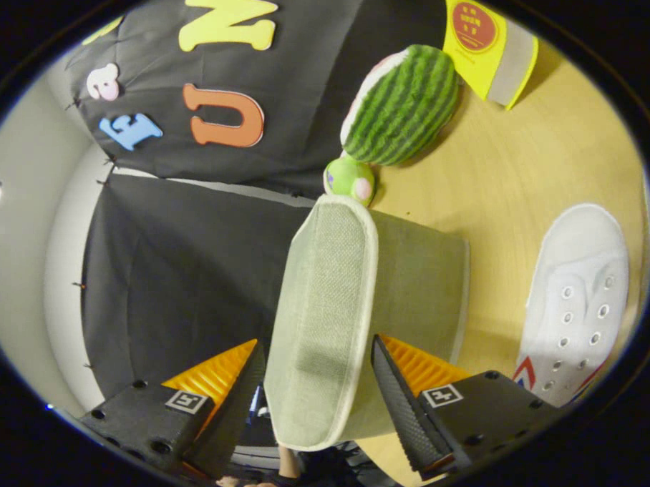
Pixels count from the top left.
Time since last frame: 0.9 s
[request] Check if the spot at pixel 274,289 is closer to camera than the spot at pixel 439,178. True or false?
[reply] false
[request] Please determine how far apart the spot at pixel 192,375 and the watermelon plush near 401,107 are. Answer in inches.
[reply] 14.8
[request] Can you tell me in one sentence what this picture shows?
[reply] A fisheye view shows a two-jaw gripper around a pale green fabric box, with a white sneaker and a watermelon-patterned plush on a light wooden surface and colourful letters on black fabric nearby.
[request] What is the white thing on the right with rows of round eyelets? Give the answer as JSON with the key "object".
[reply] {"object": "sneaker"}
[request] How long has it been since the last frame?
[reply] It has been 0.9 s since the last frame.
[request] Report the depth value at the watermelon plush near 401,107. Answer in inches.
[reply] 9.9
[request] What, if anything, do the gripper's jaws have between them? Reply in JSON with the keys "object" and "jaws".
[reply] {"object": "pale green fabric box", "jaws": "open on either side of it"}
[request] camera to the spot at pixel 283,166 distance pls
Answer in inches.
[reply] 32.7
